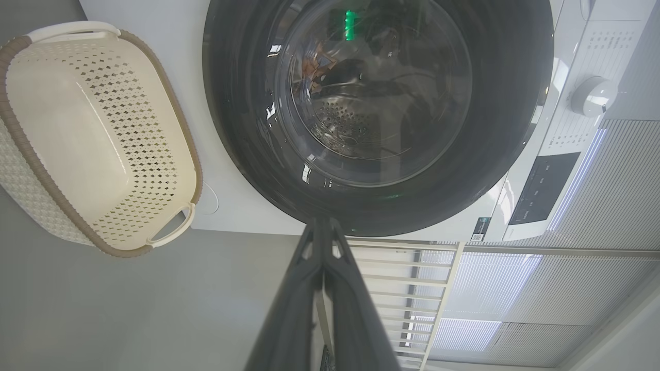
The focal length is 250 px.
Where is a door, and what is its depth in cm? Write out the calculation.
Location: (247, 103)
Edge pixels: (212, 118), (530, 118)
Size in the image = 530 − 212 = 318 px
True size ≈ 45.2 cm
Distance from the camera = focal length × true size ÷ size in the image = 250 × 45.2 ÷ 318 = 35.5 cm
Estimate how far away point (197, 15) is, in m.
0.346
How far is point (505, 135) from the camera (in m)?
0.336
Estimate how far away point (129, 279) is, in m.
0.466
